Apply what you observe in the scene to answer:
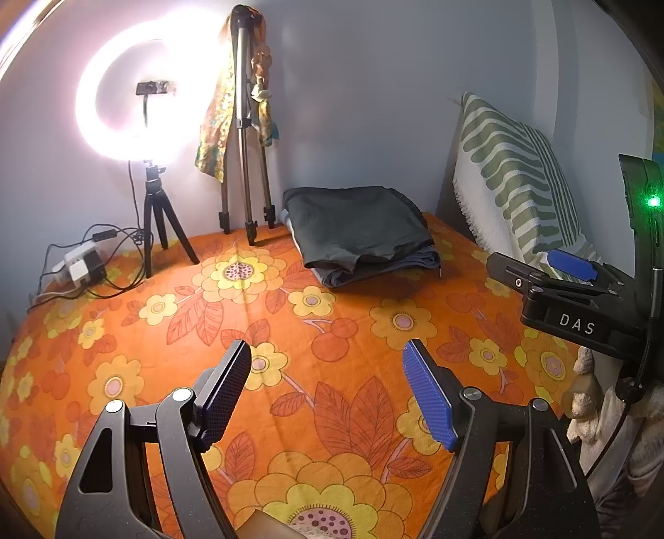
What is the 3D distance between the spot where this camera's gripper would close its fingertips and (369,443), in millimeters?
168

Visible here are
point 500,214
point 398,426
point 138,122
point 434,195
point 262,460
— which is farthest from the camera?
point 434,195

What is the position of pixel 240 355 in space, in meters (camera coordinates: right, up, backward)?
(-0.038, -0.035, -0.101)

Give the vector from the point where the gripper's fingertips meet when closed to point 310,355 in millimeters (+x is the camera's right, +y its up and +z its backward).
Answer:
(-21, -67, -175)

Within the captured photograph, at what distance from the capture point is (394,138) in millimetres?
579

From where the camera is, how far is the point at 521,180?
48.3cm

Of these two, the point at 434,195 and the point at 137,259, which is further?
the point at 434,195

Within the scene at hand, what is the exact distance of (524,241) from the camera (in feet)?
1.612

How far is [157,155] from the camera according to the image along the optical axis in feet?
1.161

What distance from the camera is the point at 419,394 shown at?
0.091 m

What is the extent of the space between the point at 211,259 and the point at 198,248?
62mm

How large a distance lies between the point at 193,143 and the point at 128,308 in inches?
13.16

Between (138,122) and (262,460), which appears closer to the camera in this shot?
(262,460)

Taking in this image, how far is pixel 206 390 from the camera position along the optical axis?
76mm

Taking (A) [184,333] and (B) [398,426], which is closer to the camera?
(B) [398,426]

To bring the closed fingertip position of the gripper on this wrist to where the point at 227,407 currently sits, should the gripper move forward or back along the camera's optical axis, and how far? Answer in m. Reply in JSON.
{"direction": "back", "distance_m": 0.051}

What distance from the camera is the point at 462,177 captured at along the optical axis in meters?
0.614

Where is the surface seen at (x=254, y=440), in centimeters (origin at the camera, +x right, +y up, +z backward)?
(-7.4, -16.9, -21.1)

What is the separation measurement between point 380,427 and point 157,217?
51.5 cm

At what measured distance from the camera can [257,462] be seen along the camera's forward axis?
0.627 ft

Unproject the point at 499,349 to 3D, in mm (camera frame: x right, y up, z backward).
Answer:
(265, -117, -316)

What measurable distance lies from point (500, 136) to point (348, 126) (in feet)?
1.381

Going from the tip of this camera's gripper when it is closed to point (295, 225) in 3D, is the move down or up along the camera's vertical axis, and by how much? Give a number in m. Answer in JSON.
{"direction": "up", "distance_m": 0.121}

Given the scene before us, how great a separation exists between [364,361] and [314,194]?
35.9cm

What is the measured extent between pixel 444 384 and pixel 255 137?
533mm

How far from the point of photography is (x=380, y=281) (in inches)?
17.22

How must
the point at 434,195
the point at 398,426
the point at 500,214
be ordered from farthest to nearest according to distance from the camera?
the point at 434,195 > the point at 500,214 > the point at 398,426
